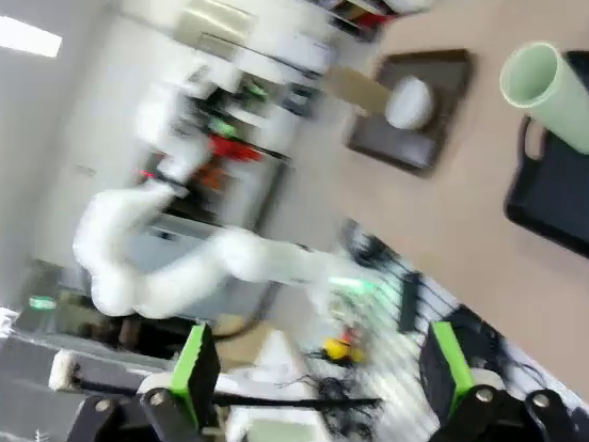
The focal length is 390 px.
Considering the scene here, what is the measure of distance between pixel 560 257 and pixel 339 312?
0.674 metres

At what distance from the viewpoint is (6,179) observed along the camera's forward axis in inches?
98.90

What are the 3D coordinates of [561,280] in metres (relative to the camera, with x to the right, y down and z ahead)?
(0.345, 0.076, 0.414)

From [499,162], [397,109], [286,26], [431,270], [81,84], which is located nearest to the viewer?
[499,162]

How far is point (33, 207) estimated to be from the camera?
11.088 feet

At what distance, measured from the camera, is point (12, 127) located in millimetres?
2299

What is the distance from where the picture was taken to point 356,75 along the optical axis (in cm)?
84.9

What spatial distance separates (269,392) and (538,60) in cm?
106.4

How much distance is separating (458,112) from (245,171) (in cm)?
380.9

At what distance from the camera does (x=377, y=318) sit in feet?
3.164

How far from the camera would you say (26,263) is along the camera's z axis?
3.574 metres

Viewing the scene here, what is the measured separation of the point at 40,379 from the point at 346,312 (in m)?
3.213

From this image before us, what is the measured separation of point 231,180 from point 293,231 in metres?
1.162

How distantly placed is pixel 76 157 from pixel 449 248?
424.0 centimetres

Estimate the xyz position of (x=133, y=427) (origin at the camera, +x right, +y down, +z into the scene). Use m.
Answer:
(-0.045, 0.056, 0.090)

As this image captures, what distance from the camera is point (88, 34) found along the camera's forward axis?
10.028 feet

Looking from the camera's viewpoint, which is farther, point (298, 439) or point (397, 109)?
point (298, 439)

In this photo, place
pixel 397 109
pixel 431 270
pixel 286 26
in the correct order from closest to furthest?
pixel 431 270 < pixel 397 109 < pixel 286 26

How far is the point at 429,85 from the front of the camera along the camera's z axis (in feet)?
2.614

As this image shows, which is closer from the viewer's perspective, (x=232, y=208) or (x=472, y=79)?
(x=472, y=79)

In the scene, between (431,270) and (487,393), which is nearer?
(487,393)

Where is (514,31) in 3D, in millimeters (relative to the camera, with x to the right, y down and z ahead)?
(407, -359, 581)

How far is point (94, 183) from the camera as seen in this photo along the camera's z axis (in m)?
3.960
